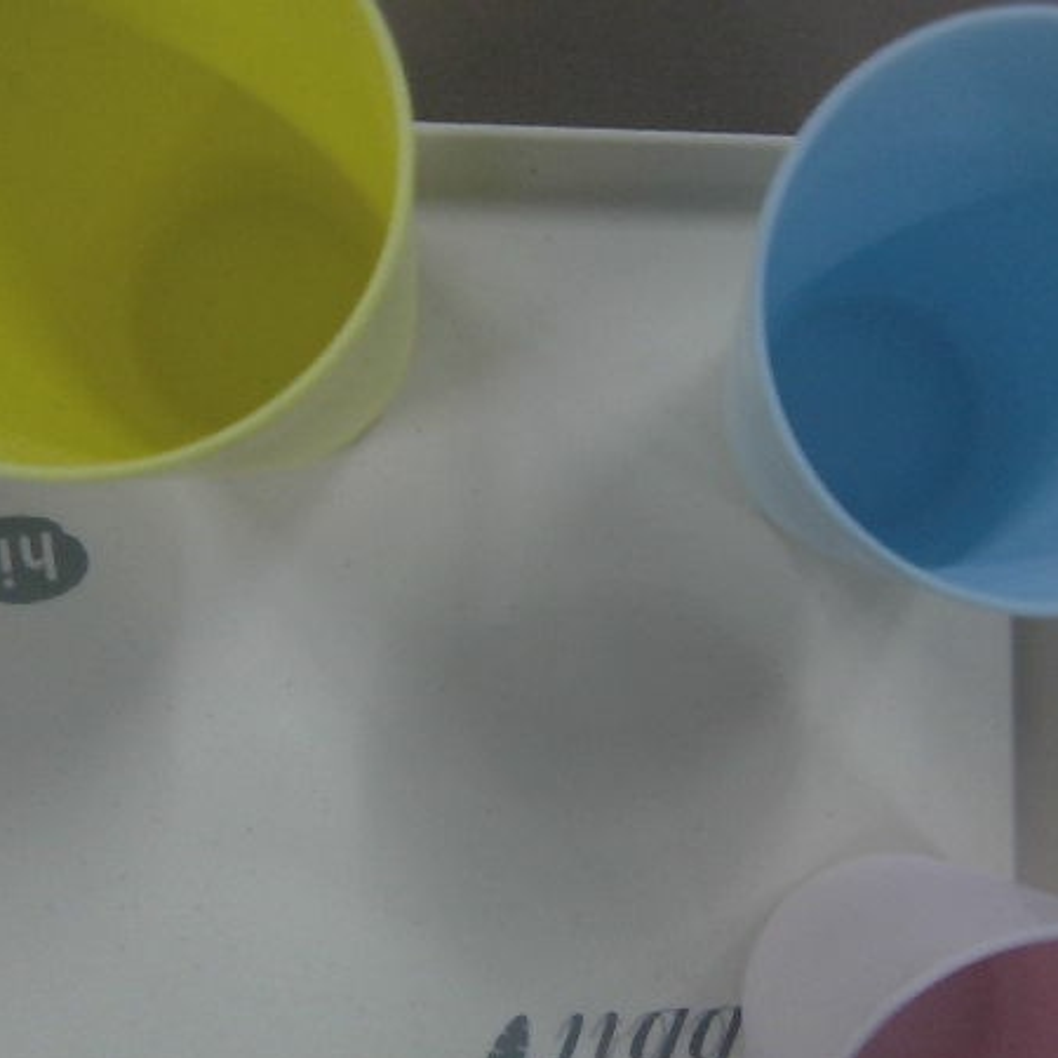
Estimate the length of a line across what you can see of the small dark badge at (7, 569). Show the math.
Actual span ≈ 1.6 cm
Endpoints: (7, 518), (7, 603)
Span in the image = 603 - 518 = 85 px
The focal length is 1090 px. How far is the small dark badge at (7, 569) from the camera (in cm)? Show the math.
Depth = focal length · actual span / span in the image = 1090 · 1.6 / 85 = 20.5 cm
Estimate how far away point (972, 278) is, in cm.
19.7
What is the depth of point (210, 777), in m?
0.20
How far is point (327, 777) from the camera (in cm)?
20.6
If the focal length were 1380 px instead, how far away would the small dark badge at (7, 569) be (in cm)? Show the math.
Depth = focal length · actual span / span in the image = 1380 · 1.6 / 85 = 26.0 cm
